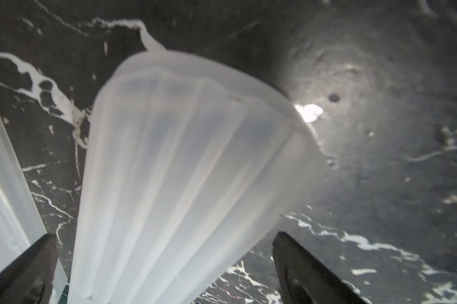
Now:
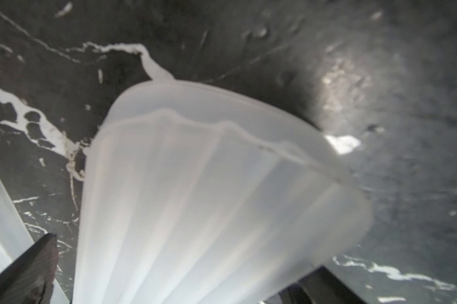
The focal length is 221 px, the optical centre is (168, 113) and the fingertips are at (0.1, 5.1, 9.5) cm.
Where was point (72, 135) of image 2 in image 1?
[79, 103]
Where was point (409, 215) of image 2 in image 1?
[370, 181]
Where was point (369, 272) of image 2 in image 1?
[341, 242]
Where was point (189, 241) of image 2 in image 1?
[177, 194]
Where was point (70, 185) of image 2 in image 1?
[75, 152]
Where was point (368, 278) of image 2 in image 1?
[341, 248]
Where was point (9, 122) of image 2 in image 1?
[25, 90]
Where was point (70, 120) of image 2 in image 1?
[78, 89]
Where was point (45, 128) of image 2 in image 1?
[56, 96]
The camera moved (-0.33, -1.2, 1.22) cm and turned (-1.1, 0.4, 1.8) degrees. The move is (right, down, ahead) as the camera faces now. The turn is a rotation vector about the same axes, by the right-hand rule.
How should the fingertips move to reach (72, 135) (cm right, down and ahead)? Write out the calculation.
Match in image 1: (79, 103)
Lens distortion: small
Without the rotation = (79, 103) rotated by (1.1, -0.4, -1.8) degrees = (77, 102)
Parallax in y = 102 - 135 = -33 px
Pixels from centre = 102 - 113 = -11 px
Depth = (focal length · move down - pixels from centre · move ahead) / parallax = (221 · (-1.2) - (-11) · 1.22) / (-33) = (-265.2 - (-13.42)) / (-33) = -251.78 / (-33) = 7.6 cm
Right of the camera = (x - centre x) · depth / focal length = (72 - 168) · 7.6 / 221 = -3.3 cm
Down from the camera = (y - centre y) · depth / focal length = (135 - 113) · 7.6 / 221 = 0.8 cm
Offset = (right, down, depth) - fingertips = (-3.3, 0.8, 7.6) - (0.1, 5.1, 9.5) = (-3.4, -4.3, -1.9) cm
Between the fingers? no
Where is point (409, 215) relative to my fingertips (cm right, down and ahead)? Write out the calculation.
Match in image 1: (370, 181)
Lens distortion: small
Without the rotation = (370, 181) rotated by (1.1, -0.4, -1.8) degrees = (368, 170)
Parallax in y = 170 - 215 = -45 px
Pixels from centre = 170 - 113 = 57 px
Depth = (focal length · move down - pixels from centre · move ahead) / parallax = (221 · (-1.2) - 57 · 1.22) / (-45) = (-265.2 - 69.54) / (-45) = -334.74 / (-45) = 7.4 cm
Right of the camera ≈ 8.1 cm
Down from the camera ≈ 3.2 cm
Offset = (right, down, depth) - fingertips = (8.1, 3.2, 7.4) - (0.1, 5.1, 9.5) = (8.0, -1.9, -2.1) cm
Between the fingers? no
